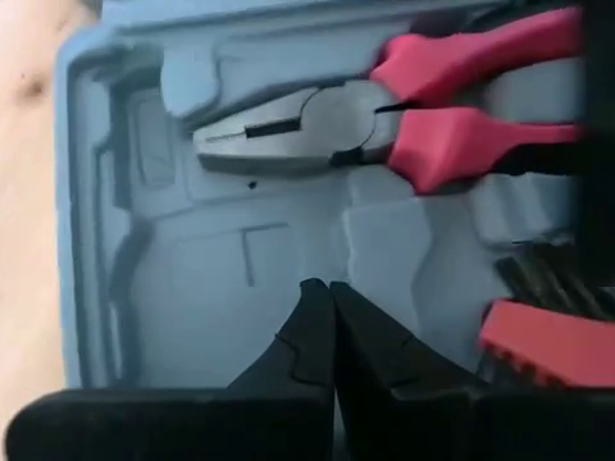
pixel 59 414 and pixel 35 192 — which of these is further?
pixel 35 192

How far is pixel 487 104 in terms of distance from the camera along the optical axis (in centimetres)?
11.4

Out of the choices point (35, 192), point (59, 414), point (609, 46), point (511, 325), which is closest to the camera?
point (59, 414)

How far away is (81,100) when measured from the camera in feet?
0.38

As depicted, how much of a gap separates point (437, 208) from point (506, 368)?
0.04m

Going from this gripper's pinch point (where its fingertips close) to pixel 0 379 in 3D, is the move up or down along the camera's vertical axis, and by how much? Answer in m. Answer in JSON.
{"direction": "down", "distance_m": 0.022}

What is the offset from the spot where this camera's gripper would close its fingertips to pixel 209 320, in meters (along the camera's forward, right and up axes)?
(0.004, -0.033, -0.005)

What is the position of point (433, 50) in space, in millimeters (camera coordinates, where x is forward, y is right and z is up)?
(110, 33, 47)

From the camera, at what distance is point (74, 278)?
104 mm

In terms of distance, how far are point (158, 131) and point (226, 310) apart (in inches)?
2.22

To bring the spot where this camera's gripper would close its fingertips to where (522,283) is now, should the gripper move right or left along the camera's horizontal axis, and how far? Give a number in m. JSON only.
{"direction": "right", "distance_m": 0.051}

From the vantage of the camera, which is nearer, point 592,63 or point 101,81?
point 592,63

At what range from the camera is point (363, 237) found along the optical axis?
0.11 metres

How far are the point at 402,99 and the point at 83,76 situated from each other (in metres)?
0.09

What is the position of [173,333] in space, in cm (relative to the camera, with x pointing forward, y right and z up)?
(11.2, -3.7, -2.8)

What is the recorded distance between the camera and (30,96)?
13.5cm

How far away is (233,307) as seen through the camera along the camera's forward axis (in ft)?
0.38

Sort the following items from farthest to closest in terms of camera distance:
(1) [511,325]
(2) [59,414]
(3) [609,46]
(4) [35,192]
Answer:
(4) [35,192], (1) [511,325], (3) [609,46], (2) [59,414]

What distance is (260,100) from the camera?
0.12m

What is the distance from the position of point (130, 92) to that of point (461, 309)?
11.3cm

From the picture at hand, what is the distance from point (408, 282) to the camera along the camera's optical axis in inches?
4.33

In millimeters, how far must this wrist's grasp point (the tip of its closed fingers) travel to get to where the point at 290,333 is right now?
35

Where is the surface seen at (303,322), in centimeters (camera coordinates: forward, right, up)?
(8.1, -0.1, -1.8)

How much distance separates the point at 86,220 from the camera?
109mm

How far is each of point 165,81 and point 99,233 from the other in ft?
0.15

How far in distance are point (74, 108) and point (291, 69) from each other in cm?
6.1

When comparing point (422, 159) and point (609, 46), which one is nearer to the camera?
point (609, 46)
